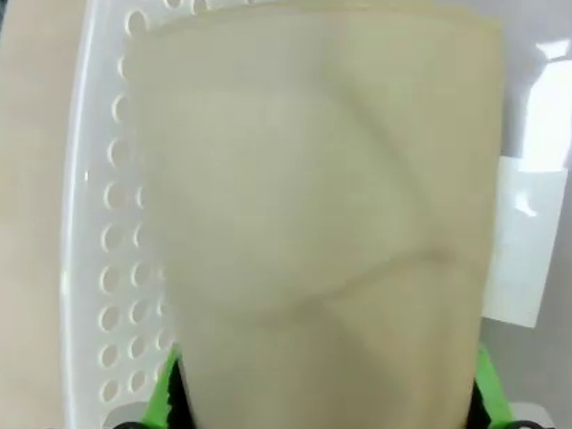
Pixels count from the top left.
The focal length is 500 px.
From where the picture was taken, point (208,386) is about 9.5 cm away.
Between point (96,46) and point (375,412), the one closer to the camera is point (375,412).
Seen from the camera, point (163,379) lies at a depth of 11.7 cm.
A string stretched from point (96,46) to point (375,412) would measure 11.1 cm.
Along the camera's viewing axis, point (98,82) is 12.7 cm out.
Point (21,291) and point (208,386) sit about 20.9 cm from each other.
Out of point (226,226) and point (21,291), closest to the camera is point (226,226).
The real-world distance between point (163,379) and point (98,82) is approximately 7.9 cm.
